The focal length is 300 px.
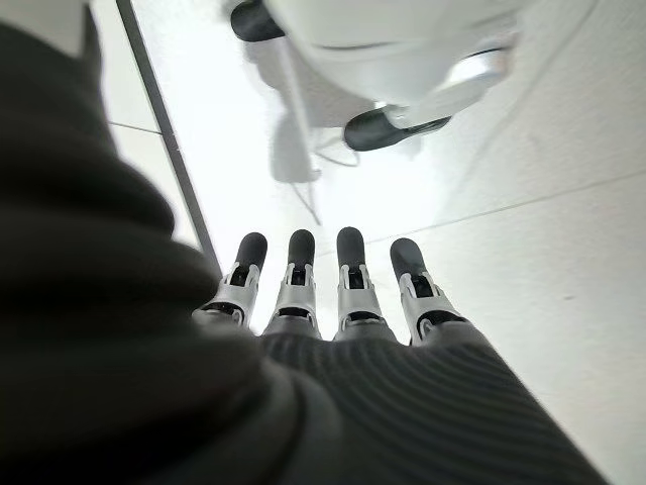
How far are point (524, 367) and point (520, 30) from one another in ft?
1.93

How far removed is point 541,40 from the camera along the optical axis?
45.8 cm

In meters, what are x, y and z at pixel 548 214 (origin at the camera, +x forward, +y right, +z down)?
(0.506, 0.430, -0.052)

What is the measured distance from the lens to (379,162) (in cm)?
54.3

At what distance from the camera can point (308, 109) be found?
21.30 inches

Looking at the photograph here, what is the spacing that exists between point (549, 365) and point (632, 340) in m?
0.14

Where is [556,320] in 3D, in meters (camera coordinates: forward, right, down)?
(0.540, 0.474, 0.138)

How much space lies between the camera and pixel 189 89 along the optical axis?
55.8cm

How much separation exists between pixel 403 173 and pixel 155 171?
42.0cm

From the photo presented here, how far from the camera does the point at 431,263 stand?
565 mm

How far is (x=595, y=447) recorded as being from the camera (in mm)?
572

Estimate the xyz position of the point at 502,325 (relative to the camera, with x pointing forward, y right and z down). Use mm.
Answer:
(563, 388, 152)

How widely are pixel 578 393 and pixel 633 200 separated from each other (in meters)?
0.37

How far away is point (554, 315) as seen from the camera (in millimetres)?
539

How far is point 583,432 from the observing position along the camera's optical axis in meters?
0.57

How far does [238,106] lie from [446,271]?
1.625 ft

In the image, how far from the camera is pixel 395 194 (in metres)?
0.55

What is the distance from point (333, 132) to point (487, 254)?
13.97 inches
